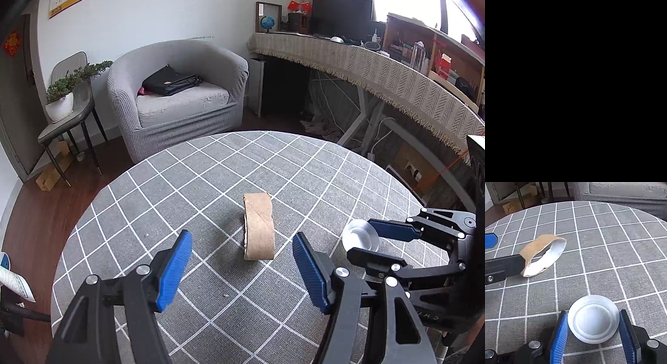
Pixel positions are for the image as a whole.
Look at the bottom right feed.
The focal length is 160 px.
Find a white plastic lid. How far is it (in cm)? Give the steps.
Pixel: (594, 323)
Opposite edges: (593, 294), (593, 344)
Apparent size = 344 - 294 = 50 px
True size ~ 4.0 cm
Depth = focal length * true size / apparent size = 160 * 4.0 / 50 = 12.8 cm
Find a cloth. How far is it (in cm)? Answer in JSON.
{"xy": [645, 253], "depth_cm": 18.2}
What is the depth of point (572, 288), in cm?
15.8
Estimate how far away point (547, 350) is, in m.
0.070
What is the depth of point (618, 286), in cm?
15.6
